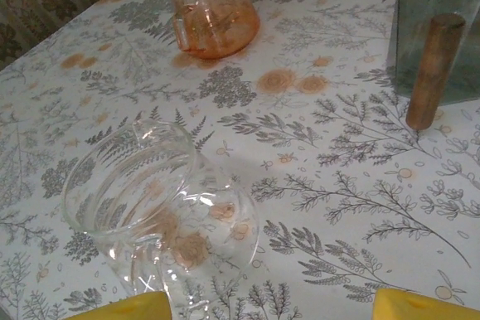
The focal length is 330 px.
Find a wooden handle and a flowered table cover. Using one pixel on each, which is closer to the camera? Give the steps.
Wooden handle: at (446, 26), depth ≈ 18.7 cm
Flowered table cover: at (370, 203), depth ≈ 23.4 cm
Depths: 18.7 < 23.4
Answer: wooden handle
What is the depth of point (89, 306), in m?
0.24
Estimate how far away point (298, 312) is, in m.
0.20
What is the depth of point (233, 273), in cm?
22.8
